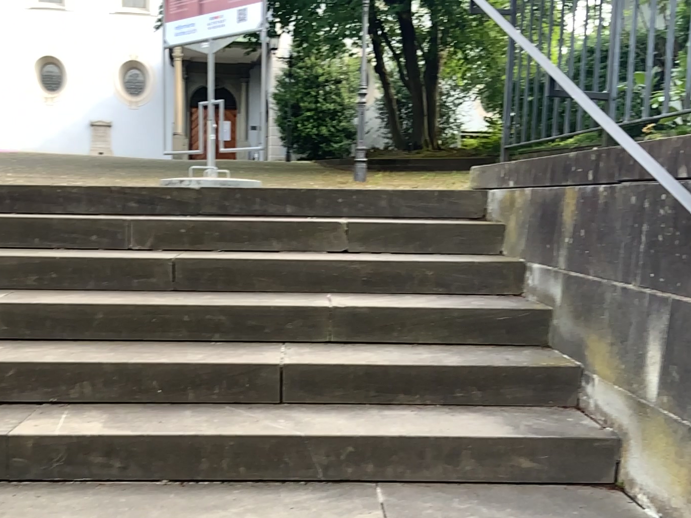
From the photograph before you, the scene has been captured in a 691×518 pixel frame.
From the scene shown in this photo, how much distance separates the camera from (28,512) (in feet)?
7.13

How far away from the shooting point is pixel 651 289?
7.61ft

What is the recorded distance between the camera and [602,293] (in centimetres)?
262

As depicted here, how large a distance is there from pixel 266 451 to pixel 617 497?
3.35 feet

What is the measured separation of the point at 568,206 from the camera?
293cm

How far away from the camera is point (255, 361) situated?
2817mm

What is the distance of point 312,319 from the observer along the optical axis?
3.09 metres

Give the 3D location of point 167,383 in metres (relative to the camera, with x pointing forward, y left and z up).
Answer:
(2.68, 0.60, -0.42)

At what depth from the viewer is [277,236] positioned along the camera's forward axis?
3.68 m

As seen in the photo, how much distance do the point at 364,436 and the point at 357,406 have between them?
162mm

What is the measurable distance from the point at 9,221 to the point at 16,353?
1163mm

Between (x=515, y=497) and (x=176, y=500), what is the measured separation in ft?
3.21

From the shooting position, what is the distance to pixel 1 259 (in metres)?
3.36

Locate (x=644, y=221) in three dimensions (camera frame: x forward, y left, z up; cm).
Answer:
(240, -86, 11)

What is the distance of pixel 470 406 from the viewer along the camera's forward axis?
2.62 meters

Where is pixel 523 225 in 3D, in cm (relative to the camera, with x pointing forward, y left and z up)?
(342, -74, 14)

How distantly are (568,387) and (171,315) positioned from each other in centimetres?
146
